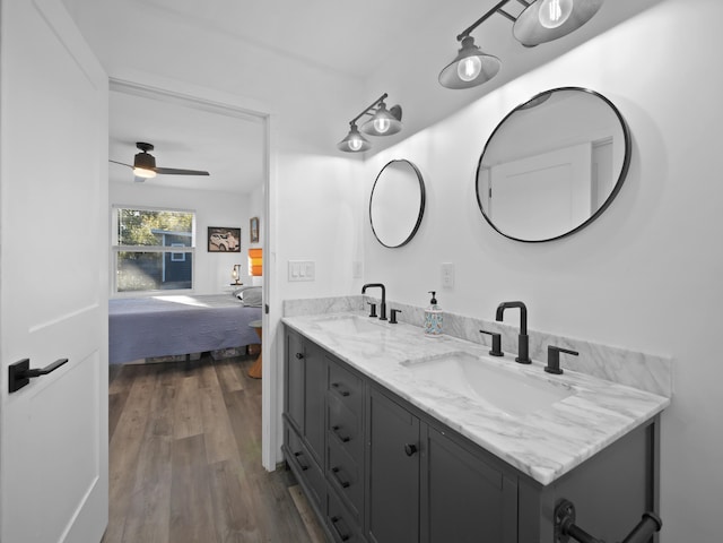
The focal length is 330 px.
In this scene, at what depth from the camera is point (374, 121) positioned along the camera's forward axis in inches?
66.9

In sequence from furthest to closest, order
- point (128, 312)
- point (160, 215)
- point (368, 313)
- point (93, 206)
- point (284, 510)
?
point (160, 215) → point (128, 312) → point (368, 313) → point (284, 510) → point (93, 206)

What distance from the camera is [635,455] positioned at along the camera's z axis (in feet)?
2.74

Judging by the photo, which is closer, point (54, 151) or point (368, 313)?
point (54, 151)

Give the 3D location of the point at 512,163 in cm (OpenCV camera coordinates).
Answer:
(59, -42, 130)

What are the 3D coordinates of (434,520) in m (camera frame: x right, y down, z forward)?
(0.19, 0.64, 0.85)

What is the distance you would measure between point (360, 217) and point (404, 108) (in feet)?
2.41

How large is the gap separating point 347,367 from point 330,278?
0.98 meters

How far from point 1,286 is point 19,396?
32 centimetres

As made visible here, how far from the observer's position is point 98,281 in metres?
1.49

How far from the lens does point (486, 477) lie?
27.8 inches

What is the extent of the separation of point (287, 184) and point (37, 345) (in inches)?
54.3

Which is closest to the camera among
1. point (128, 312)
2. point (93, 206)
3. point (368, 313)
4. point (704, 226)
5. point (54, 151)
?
point (704, 226)

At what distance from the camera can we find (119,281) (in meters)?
5.42

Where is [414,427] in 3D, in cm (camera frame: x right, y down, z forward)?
(14, 43, 91)

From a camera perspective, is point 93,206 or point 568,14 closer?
point 568,14

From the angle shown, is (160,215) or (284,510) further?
(160,215)

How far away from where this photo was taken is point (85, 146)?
132 cm

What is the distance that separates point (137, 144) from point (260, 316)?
234 cm

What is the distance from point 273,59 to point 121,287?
5112 millimetres

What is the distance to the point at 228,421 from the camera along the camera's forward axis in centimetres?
258

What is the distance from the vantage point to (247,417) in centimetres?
263

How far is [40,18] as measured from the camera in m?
1.00
